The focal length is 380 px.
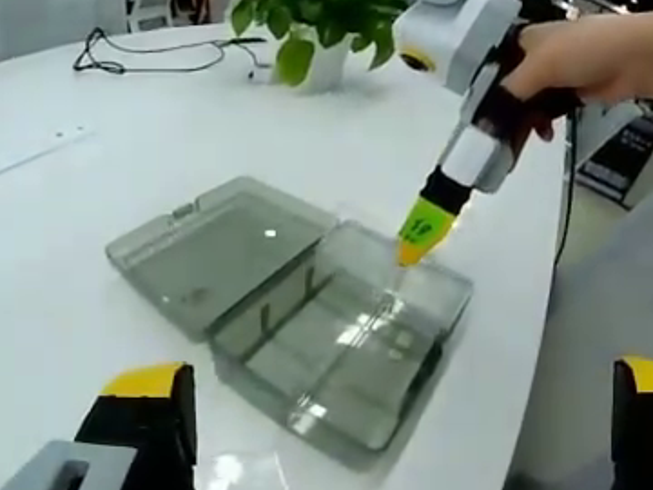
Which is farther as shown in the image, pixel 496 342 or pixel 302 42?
pixel 302 42

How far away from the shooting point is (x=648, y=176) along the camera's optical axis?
206.9cm

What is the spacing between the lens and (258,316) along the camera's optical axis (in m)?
0.249

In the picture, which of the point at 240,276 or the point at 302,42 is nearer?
the point at 240,276

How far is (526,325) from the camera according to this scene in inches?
12.02

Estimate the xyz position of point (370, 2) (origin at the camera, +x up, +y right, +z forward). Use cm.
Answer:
(41.5, 6.2, 56.2)

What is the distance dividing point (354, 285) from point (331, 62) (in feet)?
1.676

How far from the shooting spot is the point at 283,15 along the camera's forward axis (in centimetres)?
57.7

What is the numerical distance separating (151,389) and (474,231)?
392mm

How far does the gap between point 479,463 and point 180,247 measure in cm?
26.0

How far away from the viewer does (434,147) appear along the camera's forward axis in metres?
0.581

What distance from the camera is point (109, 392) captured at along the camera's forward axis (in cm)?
8.3

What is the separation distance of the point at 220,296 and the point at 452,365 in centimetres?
17.3

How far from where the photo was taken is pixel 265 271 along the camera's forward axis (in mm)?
278

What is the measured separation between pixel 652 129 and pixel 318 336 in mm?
3022

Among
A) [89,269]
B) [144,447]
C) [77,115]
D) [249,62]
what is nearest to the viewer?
[144,447]

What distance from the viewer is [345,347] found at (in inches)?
10.52

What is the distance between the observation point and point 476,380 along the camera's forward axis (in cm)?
25.6

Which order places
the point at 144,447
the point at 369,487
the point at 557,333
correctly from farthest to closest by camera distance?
the point at 557,333 > the point at 369,487 > the point at 144,447

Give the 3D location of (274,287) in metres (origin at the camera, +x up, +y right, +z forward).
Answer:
(-0.029, -0.035, 0.257)

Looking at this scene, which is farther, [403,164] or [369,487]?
[403,164]

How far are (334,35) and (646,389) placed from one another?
2.235 feet

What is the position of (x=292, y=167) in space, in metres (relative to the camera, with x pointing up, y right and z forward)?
(0.091, -0.041, 0.451)
